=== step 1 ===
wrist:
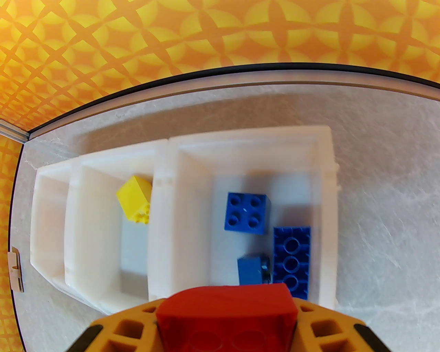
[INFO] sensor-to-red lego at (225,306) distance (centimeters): 6.8
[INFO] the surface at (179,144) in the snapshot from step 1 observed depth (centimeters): 17.0
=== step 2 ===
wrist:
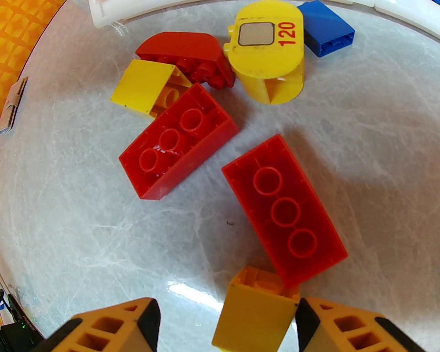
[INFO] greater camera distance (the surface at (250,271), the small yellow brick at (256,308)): surface at (250,271)
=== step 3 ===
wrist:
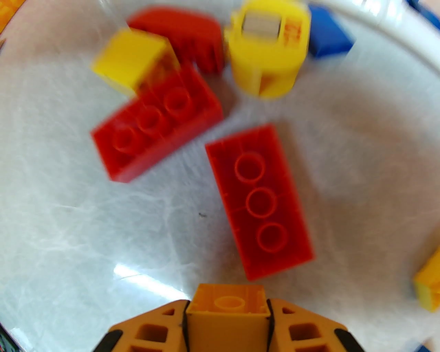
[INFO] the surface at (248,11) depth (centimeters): 9.3
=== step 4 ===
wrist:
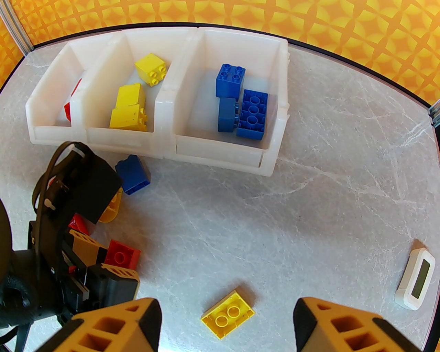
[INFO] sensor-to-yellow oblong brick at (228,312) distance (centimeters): 20.7
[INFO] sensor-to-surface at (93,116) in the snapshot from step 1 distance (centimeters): 34.4
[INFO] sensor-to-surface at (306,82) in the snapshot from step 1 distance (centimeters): 24.1
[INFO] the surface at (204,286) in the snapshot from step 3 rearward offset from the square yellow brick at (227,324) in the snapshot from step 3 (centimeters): 2.6
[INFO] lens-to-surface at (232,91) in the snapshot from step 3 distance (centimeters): 12.4
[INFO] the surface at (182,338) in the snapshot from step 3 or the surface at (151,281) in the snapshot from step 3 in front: surface at (182,338) in the snapshot from step 3
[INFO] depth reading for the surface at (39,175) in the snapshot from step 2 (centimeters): 19.9
